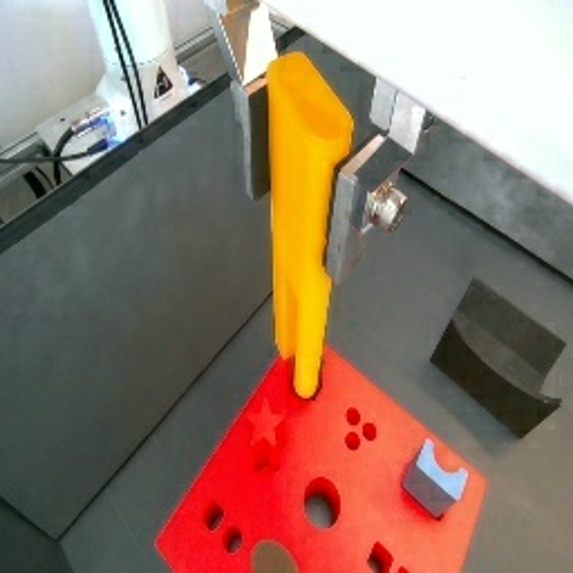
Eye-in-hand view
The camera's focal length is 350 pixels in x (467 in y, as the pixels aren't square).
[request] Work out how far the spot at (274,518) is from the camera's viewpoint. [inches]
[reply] 13.0 inches
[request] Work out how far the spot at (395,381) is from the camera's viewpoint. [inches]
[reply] 17.5 inches
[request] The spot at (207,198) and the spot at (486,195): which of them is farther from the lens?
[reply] the spot at (486,195)
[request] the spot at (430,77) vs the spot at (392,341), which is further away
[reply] the spot at (392,341)
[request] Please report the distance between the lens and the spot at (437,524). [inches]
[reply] 12.8 inches
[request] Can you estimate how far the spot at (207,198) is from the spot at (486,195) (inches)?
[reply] 17.3 inches
